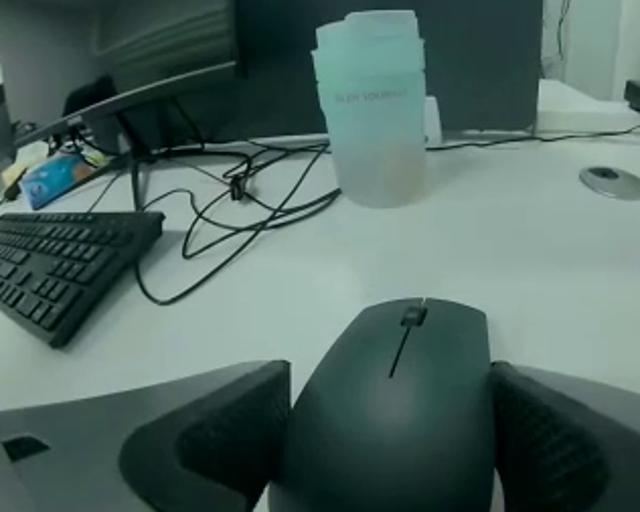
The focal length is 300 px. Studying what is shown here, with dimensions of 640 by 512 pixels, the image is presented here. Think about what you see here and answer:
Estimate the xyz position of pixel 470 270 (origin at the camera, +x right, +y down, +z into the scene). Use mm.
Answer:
(109, 13, 208)

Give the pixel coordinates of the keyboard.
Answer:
(57,260)

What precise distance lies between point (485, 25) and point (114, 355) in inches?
18.70

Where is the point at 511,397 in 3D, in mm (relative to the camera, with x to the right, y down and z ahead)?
(57, 47, 82)

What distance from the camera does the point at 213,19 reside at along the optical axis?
29.1 cm

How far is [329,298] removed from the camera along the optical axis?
8.65 inches

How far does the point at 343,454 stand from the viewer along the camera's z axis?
0.276 ft

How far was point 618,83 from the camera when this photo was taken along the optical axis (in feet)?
3.900

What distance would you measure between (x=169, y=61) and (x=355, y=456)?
0.454m

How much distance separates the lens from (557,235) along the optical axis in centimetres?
20.9

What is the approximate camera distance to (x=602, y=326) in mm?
142

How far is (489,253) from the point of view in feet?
0.705

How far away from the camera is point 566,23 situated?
1.446 m

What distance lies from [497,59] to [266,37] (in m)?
0.296

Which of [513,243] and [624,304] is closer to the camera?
[624,304]

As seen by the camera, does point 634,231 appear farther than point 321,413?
Yes

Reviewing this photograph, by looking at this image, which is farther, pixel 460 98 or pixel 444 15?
pixel 460 98

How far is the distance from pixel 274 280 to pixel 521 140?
38.7 centimetres
